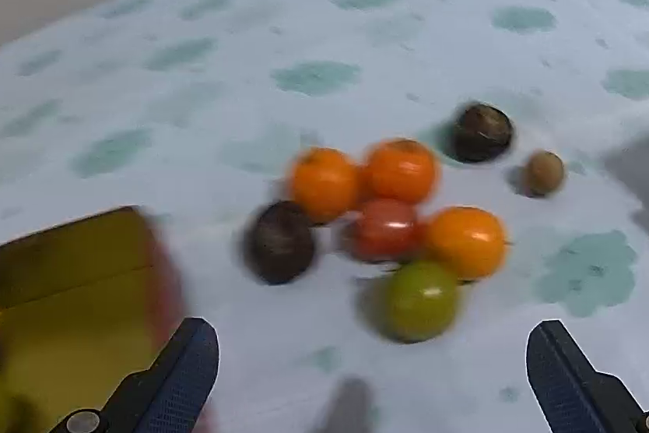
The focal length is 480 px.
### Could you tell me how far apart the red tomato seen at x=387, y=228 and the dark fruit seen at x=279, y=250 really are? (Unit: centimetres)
5.2 centimetres

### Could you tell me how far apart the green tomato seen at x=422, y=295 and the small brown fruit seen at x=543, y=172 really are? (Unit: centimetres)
11.2 centimetres

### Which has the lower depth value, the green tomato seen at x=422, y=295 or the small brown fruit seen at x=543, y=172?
The green tomato

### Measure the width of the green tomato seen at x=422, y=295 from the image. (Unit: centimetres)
3.0 centimetres

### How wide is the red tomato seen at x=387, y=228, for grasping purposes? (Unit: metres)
0.032 metres

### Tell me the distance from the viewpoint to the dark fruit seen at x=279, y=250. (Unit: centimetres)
22.4 centimetres

